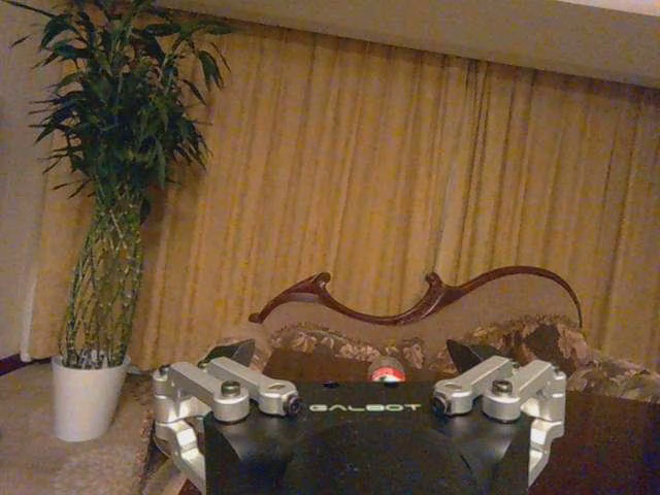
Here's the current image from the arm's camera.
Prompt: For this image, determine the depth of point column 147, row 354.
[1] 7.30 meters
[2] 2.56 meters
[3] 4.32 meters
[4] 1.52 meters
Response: [2] 2.56 meters

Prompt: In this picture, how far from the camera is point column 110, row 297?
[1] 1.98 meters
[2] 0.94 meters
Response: [1] 1.98 meters

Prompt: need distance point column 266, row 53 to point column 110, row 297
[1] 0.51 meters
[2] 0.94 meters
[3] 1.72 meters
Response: [3] 1.72 meters

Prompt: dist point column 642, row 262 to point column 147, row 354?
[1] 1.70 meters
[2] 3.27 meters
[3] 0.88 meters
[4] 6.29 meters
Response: [2] 3.27 meters

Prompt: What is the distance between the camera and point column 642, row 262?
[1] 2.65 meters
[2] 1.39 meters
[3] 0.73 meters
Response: [1] 2.65 meters

